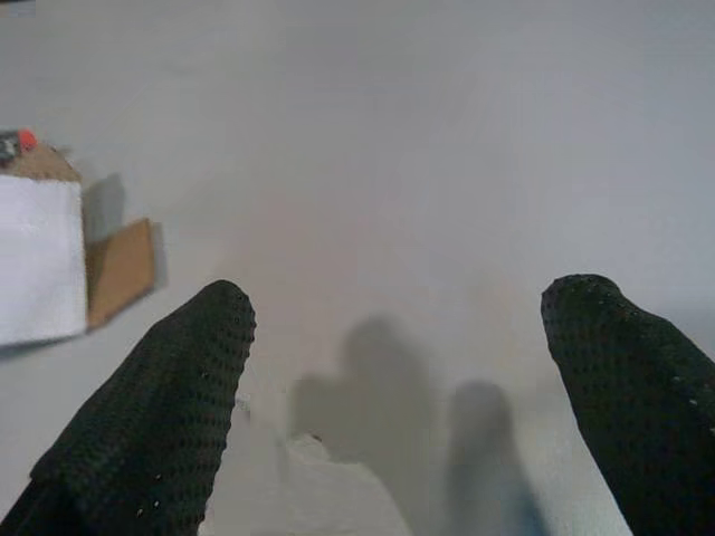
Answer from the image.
- the spot at pixel (x=679, y=423) depth (from camera) (cm): 6.0
- measured depth of the spot at pixel (x=178, y=403) (cm): 6.5
- viewer distance to the spot at pixel (x=70, y=357) (cm): 15.5
- estimated depth of the spot at pixel (x=573, y=329) (cm): 8.8
- further back: the spot at pixel (x=337, y=379) or the spot at pixel (x=135, y=497): spot at pixel (x=337, y=379)
- the spot at pixel (x=450, y=481) depth value (cm): 12.1
